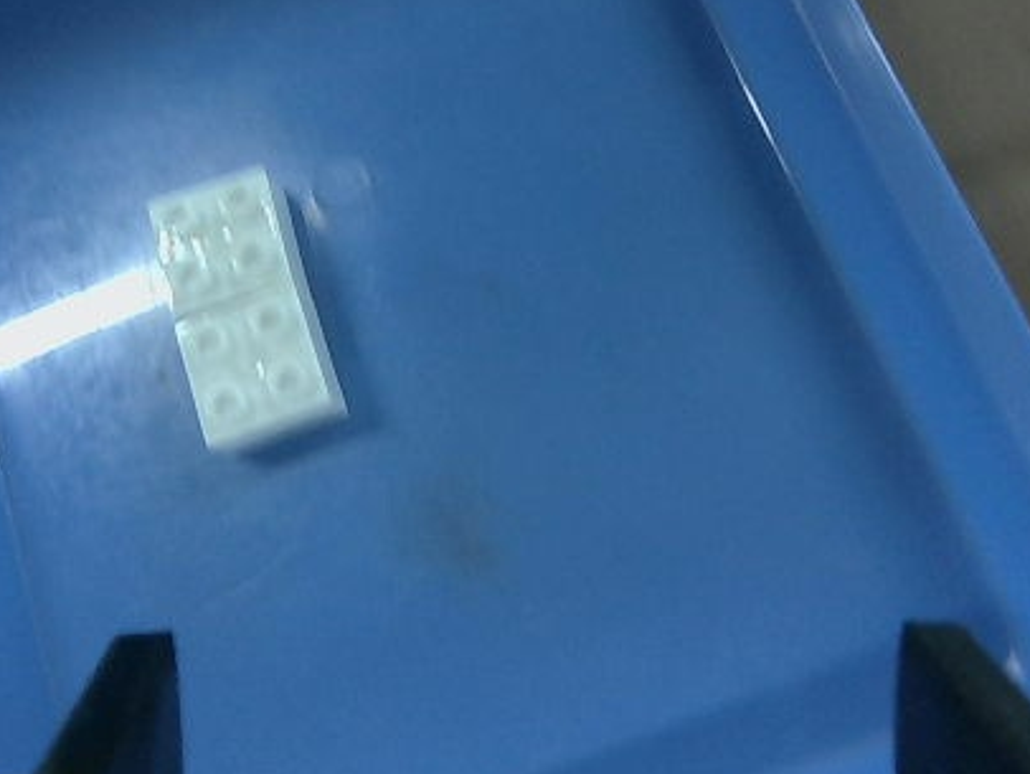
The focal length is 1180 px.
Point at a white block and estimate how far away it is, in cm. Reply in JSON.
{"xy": [249, 338], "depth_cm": 28.8}
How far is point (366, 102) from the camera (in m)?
0.32
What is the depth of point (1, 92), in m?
0.34
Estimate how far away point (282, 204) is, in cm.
30.6
